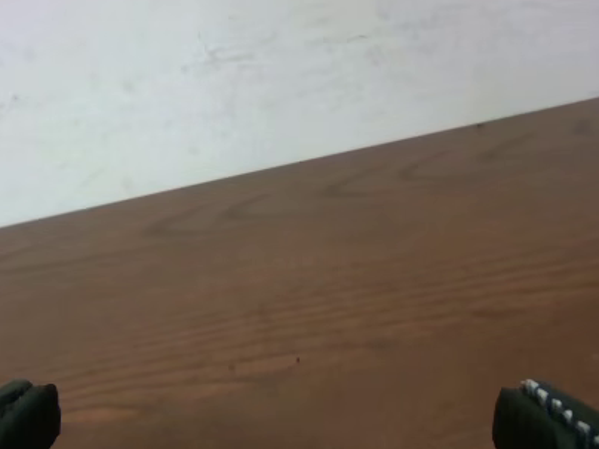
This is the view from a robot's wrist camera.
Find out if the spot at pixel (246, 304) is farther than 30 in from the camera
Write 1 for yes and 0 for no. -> 0
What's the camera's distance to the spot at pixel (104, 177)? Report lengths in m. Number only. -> 0.587
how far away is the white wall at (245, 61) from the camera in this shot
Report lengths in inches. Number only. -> 22.4
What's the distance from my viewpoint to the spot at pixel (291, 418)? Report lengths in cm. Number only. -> 29.0
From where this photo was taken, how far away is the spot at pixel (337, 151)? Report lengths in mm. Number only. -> 645
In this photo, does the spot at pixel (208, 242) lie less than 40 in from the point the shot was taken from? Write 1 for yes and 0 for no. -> 1
